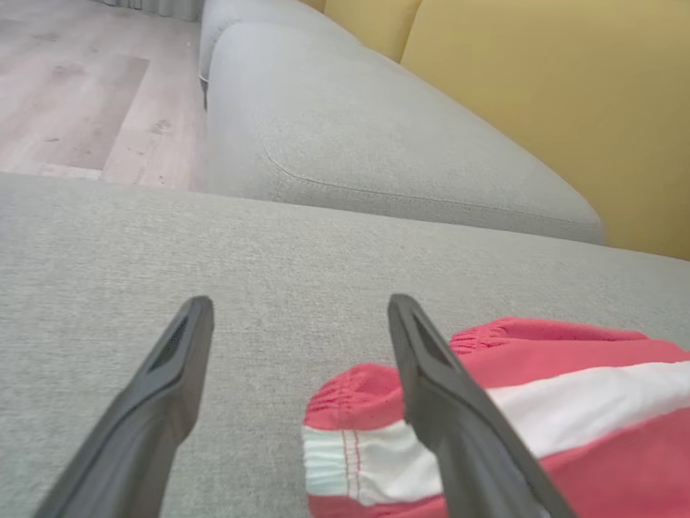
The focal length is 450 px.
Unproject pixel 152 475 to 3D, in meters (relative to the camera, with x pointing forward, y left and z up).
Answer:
(0.065, 0.030, -0.034)

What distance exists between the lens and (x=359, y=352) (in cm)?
22.2

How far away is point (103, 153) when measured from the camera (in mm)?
1127

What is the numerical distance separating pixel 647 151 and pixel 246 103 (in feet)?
2.069

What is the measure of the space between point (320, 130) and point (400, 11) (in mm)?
1217

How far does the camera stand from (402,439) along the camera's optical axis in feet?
0.444

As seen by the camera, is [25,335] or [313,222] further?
[313,222]

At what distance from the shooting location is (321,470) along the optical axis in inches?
5.18

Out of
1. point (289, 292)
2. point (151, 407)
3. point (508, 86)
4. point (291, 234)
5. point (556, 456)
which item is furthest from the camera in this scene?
point (508, 86)

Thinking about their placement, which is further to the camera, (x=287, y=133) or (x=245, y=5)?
(x=245, y=5)

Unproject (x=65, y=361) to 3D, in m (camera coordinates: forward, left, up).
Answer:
(0.169, 0.114, -0.042)

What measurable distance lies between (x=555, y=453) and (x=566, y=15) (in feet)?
3.292

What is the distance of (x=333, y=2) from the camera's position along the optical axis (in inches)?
91.89

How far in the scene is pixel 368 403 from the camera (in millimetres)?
135

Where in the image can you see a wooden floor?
[35, 82]

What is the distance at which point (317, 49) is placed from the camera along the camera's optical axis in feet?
3.413

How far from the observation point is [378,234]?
358mm

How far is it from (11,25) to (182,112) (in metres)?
1.167
